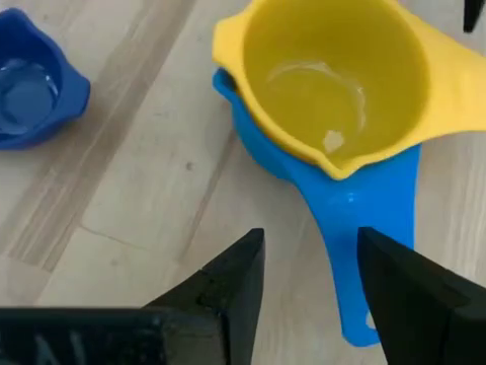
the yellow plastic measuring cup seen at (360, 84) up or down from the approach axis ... up
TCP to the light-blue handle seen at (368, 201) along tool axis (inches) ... 0.3
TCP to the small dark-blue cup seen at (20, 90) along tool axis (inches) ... 1.8
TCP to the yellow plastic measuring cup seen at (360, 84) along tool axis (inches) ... 2.6
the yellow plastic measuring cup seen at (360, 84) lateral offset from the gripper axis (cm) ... right by 2.8
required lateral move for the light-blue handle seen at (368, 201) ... right
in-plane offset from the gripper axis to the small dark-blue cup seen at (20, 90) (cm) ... left by 12.0, then up by 4.5
